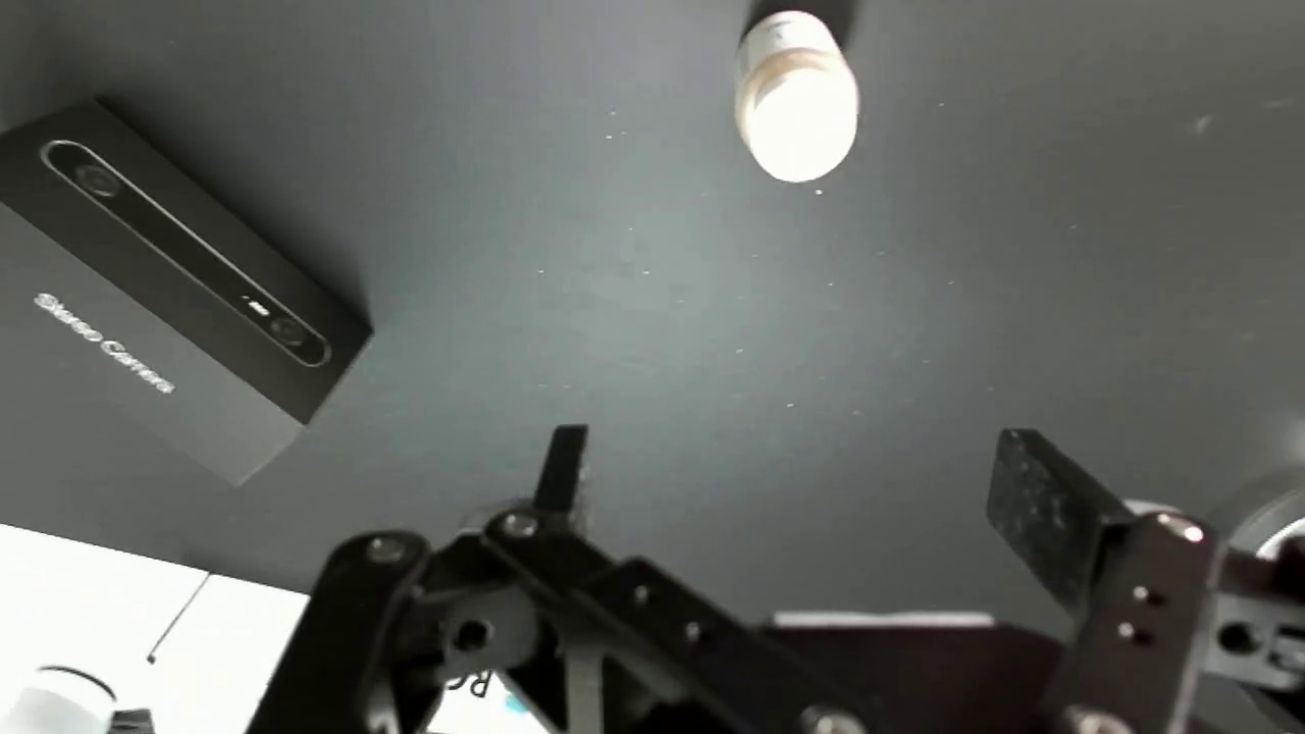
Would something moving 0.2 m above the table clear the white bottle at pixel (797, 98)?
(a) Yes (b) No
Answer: (a)
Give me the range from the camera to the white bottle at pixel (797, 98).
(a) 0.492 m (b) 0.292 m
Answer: (b)
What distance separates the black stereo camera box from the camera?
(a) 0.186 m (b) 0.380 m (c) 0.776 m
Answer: (b)
